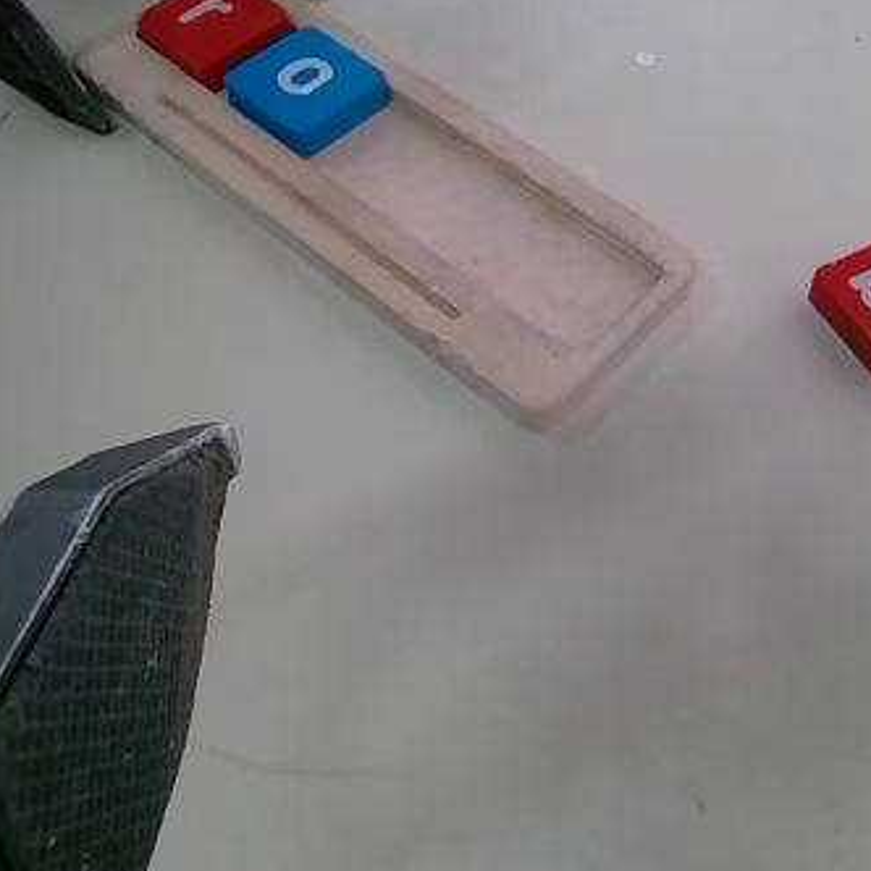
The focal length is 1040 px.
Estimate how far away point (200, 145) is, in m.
0.259
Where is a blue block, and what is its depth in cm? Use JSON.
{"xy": [305, 87], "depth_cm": 26.2}
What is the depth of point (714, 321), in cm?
22.9
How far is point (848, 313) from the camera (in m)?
0.224
